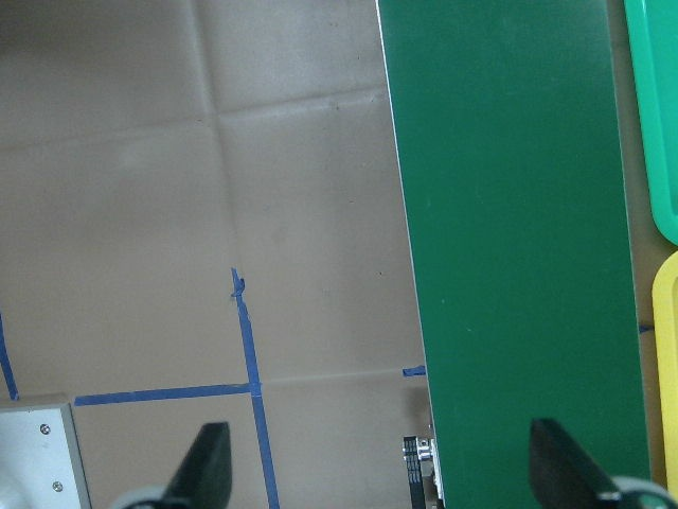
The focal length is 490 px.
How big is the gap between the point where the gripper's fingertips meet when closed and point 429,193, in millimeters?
216

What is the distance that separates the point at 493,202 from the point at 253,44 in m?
0.245

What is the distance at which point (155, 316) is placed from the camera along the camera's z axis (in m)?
0.459

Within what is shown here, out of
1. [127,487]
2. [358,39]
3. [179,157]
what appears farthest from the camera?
[127,487]

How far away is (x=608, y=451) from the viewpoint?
1.150ft

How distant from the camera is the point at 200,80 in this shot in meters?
0.430

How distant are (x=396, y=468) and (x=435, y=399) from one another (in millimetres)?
126

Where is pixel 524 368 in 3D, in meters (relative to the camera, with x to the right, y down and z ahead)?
(0.129, 0.084, 0.351)

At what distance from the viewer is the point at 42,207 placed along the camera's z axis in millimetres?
461

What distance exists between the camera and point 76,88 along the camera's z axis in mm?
445

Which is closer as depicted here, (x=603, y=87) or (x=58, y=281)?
(x=603, y=87)

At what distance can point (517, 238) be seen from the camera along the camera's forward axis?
342mm

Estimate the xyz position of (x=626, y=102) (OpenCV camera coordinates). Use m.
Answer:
(0.222, -0.117, 0.384)

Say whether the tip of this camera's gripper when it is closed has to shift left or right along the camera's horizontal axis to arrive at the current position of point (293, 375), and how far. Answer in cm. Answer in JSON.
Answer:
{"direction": "left", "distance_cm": 5.8}

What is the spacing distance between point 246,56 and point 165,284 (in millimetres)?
217

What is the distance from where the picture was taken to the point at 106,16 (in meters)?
0.434

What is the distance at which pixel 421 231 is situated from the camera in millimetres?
348

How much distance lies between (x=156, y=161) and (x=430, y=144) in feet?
0.828

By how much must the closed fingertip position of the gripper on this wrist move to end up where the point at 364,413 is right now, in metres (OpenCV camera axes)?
(0.007, 0.087, 0.285)

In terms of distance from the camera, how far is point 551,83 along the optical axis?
0.328 m

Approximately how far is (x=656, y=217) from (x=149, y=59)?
43.9 cm

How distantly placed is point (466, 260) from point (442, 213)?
0.037 m

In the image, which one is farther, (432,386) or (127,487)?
(127,487)

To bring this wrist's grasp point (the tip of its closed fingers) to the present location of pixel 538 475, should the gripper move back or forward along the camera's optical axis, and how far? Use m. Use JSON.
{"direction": "back", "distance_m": 0.020}

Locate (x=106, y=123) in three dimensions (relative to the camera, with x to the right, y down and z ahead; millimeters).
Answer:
(-218, -116, 445)

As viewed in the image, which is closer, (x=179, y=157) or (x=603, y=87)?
(x=603, y=87)

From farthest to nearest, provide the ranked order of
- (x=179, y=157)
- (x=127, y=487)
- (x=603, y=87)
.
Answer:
(x=127, y=487), (x=179, y=157), (x=603, y=87)
